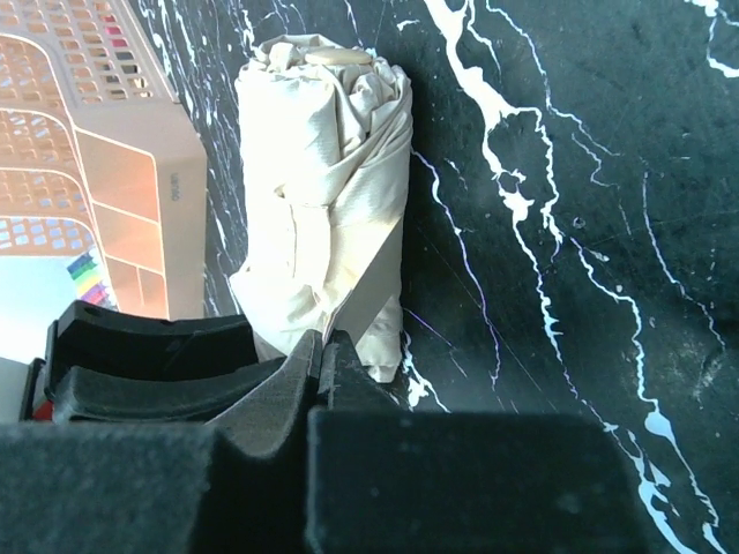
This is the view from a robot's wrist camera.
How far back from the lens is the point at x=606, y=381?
approximately 13.9 centimeters

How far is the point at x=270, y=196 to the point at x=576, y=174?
approximately 9.6 centimeters

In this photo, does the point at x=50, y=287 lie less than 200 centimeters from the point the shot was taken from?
yes

